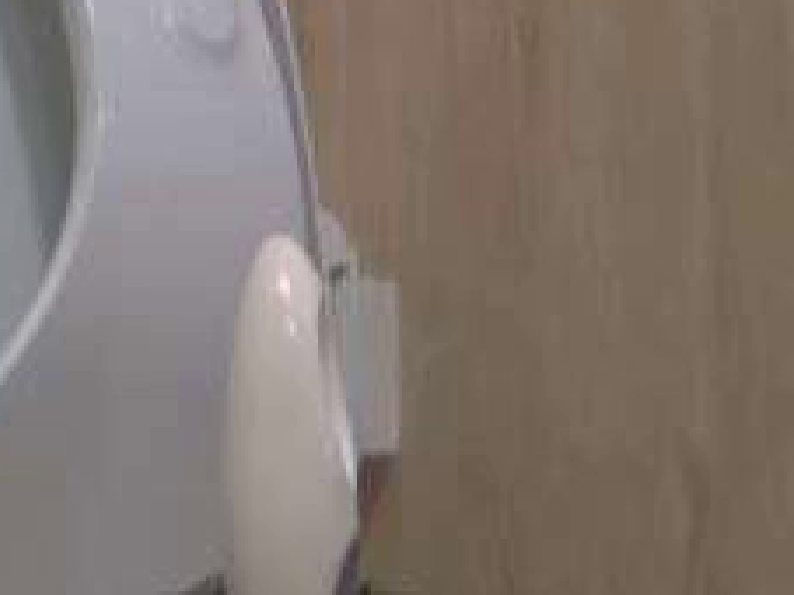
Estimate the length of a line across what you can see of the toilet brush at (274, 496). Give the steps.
True size ≈ 2.1 cm
Edges: (229, 498), (358, 494)
Size in pixels = √((358 − 229)² + (498 − 494)²) = 129 px
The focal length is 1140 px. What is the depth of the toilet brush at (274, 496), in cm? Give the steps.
Distance = focal length × true size ÷ size in pixels = 1140 × 2.1 ÷ 129 = 18.6 cm
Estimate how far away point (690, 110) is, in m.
0.642
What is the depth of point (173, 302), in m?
0.354
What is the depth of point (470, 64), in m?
0.769
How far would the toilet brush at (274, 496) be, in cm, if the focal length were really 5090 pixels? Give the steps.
Distance = focal length × true size ÷ size in pixels = 5090 × 2.1 ÷ 129 = 82.9 cm
